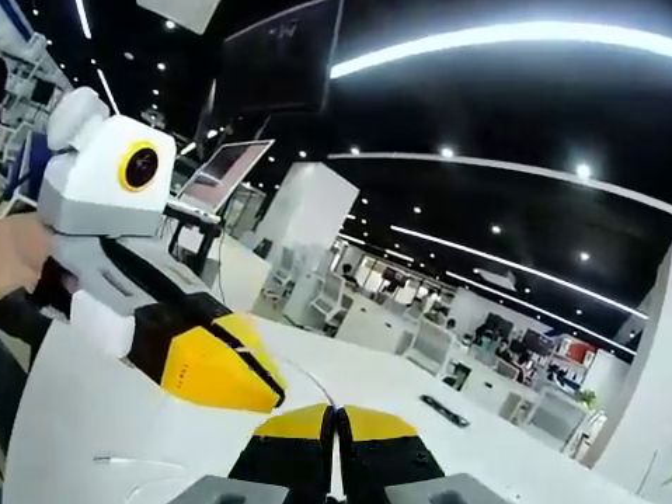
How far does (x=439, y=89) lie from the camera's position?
2.385 meters

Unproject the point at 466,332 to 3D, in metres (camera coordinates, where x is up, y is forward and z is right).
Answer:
(-1.306, 4.511, 2.197)

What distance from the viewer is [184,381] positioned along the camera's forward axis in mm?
98

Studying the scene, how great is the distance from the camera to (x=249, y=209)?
17.332ft

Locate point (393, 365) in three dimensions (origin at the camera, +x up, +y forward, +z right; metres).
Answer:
(-0.376, 0.926, 0.193)

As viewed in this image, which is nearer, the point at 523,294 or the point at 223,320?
the point at 223,320

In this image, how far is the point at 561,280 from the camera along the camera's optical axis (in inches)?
150.44

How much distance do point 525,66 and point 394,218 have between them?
3749mm

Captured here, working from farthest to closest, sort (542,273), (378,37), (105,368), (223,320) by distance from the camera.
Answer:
(542,273), (378,37), (105,368), (223,320)

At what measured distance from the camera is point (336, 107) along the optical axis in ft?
11.607

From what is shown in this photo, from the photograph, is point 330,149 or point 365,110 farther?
point 330,149

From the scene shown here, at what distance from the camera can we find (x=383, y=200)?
17.421 ft

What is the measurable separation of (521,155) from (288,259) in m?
3.491

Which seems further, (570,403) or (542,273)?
(542,273)

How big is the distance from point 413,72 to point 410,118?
71.9 cm

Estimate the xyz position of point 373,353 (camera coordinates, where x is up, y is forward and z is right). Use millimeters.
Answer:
(-347, 978, 132)

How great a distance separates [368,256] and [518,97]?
382.0 cm

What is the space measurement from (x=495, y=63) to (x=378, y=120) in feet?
5.934

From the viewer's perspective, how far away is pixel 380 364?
0.879 m

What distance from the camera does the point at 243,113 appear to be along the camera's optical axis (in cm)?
83.4

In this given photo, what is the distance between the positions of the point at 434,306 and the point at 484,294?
1041 millimetres

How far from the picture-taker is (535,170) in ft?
7.757

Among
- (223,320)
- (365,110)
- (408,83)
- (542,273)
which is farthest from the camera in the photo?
(542,273)
